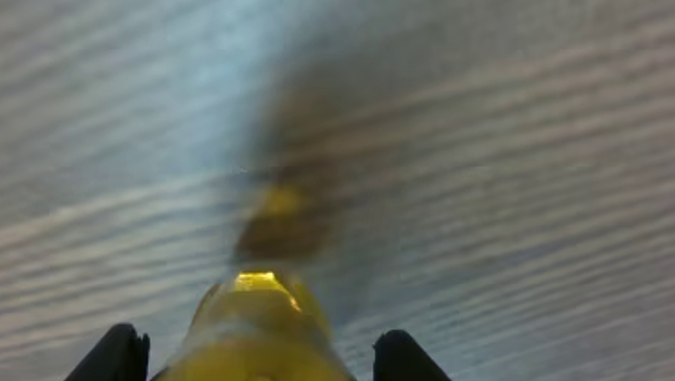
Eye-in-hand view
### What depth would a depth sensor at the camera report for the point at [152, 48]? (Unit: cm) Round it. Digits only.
21

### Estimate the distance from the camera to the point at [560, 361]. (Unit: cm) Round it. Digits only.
26

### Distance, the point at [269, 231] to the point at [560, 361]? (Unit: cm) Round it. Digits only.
13

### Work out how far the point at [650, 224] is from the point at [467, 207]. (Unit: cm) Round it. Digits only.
7

